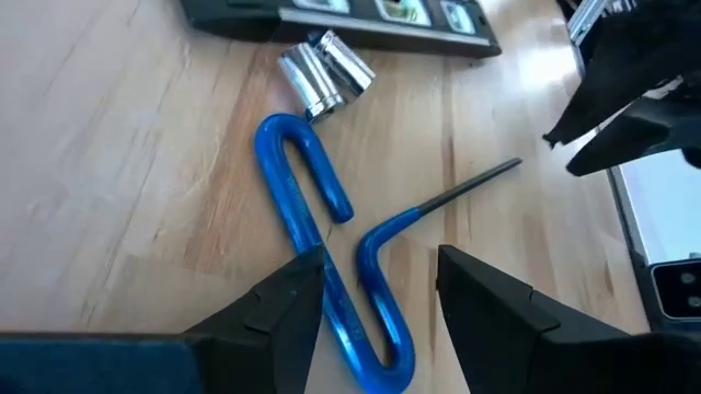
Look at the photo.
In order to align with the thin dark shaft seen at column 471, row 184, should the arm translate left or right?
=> right
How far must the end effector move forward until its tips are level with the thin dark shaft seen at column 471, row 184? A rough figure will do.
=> 9 cm
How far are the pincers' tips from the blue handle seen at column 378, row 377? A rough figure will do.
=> 4 cm
